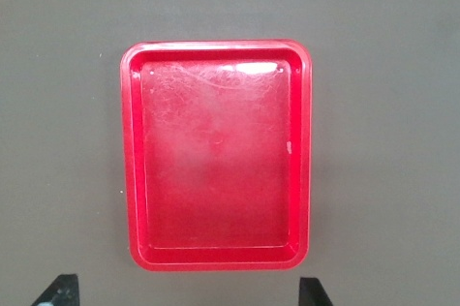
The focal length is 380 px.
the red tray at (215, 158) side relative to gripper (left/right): right
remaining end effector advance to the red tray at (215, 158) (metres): 0.403
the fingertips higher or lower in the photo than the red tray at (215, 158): lower
